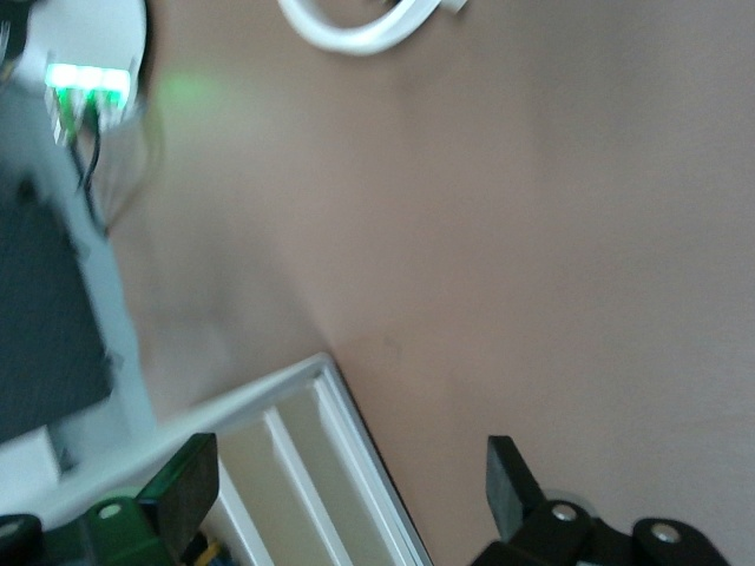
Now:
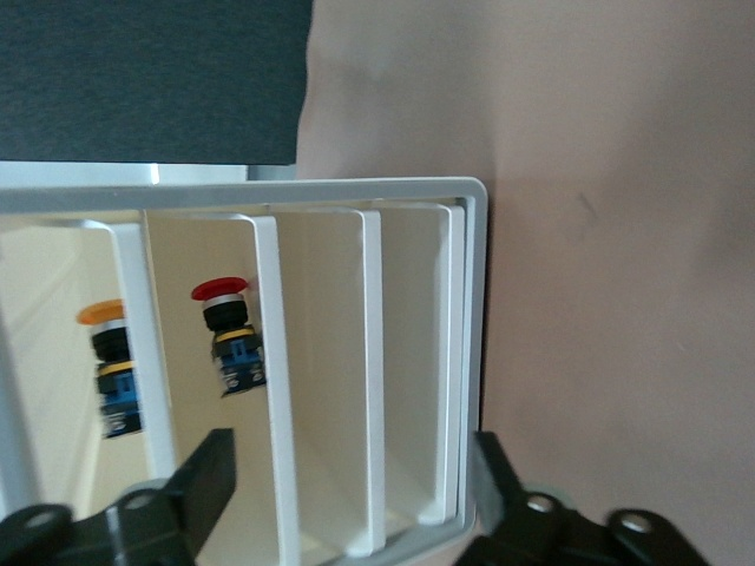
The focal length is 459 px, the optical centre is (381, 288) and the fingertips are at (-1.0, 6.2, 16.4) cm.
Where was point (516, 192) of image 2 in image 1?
[349, 350]
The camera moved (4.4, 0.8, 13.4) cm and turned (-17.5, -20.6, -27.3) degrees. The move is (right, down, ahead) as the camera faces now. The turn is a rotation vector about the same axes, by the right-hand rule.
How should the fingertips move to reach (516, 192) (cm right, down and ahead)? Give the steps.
Same point in image 1: (349, 350)
Lens distortion: small
With the camera's turn undone = (349, 350) rotated by (17.5, 20.6, 27.3) degrees = (521, 230)
Shift in y = 230 - 192 = 38 px
Pixels from centre = 230 - 288 = -58 px
Depth = (focal length × move down - pixels from centre × move ahead) / shift = (459 × 0.8 - (-58) × 13.4) / 38 = (367.2 - (-777.2)) / 38 = 1144.4 / 38 = 30.1 cm
Right of the camera = (x - centre x) × depth / focal length = (516 - 381) × 30.1 / 459 = 8.9 cm
Down from the camera = (y - centre y) × depth / focal length = (192 - 288) × 30.1 / 459 = -6.3 cm
From the fingertips = (right, down, depth) - fingertips = (8.9, -6.3, 30.1) - (-1.0, 6.2, 16.4) = (9.9, -12.5, 13.7) cm
Would the fingertips close on that exact spot? no
